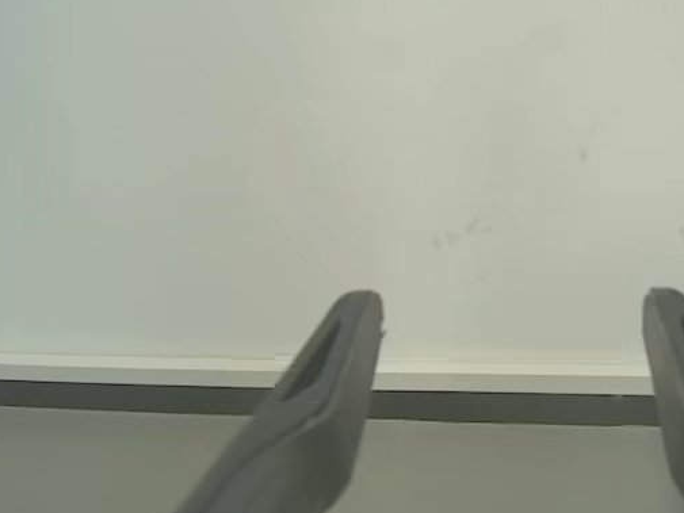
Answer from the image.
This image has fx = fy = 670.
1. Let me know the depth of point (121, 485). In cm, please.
66.7
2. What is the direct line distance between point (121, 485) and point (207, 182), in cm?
30.2
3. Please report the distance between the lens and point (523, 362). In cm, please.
57.0
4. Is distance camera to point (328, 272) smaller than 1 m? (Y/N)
Y
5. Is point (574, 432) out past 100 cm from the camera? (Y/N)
N
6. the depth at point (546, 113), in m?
0.454
